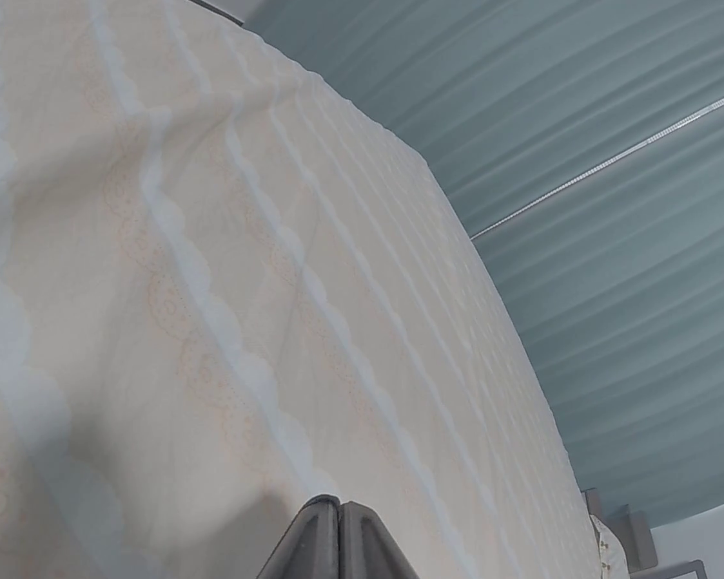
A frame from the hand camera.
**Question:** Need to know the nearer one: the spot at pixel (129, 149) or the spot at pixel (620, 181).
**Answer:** spot at pixel (129, 149)

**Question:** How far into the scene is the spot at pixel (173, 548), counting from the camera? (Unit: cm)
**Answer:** 6.7

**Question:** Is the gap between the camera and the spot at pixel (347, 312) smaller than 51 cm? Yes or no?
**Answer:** Yes

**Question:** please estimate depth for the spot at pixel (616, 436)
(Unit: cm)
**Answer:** 114.2

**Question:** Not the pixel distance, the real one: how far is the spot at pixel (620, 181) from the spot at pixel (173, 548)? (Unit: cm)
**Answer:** 144.7

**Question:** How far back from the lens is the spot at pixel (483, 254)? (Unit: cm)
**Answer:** 127.4

